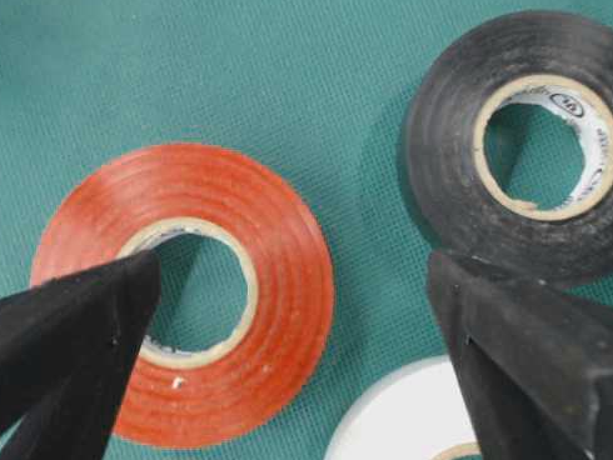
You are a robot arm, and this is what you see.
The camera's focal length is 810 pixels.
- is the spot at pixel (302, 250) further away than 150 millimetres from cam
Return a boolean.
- true
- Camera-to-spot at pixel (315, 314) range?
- 197 millimetres
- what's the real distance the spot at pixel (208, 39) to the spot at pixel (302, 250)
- 64 millimetres
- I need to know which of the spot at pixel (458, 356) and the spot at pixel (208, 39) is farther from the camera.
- the spot at pixel (208, 39)
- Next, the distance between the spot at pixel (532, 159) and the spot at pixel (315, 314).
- 73 millimetres
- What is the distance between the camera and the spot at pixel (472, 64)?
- 201 millimetres
